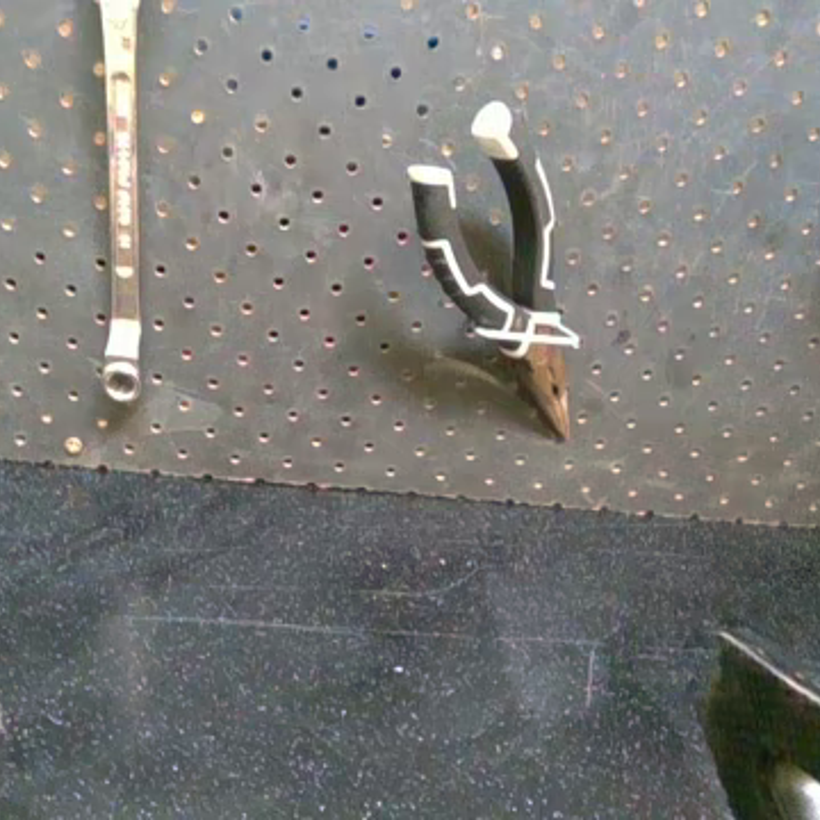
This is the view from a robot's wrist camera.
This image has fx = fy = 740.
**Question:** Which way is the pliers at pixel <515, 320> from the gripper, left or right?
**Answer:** right

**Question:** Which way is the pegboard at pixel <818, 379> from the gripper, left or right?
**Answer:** right

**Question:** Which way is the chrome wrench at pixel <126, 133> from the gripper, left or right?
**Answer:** left

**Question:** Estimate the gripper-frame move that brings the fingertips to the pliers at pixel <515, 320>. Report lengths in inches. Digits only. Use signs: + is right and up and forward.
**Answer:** [2.4, -1.1, 8.8]

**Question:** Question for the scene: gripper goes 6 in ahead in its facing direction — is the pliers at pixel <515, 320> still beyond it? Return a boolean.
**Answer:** True

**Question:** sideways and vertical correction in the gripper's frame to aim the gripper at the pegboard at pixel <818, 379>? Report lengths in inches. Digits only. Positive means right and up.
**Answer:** [8.8, -2.9]

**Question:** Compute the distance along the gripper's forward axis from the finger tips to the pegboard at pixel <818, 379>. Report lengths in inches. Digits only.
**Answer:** 10.8

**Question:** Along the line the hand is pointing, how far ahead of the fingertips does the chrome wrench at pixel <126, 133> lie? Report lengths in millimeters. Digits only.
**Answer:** 236

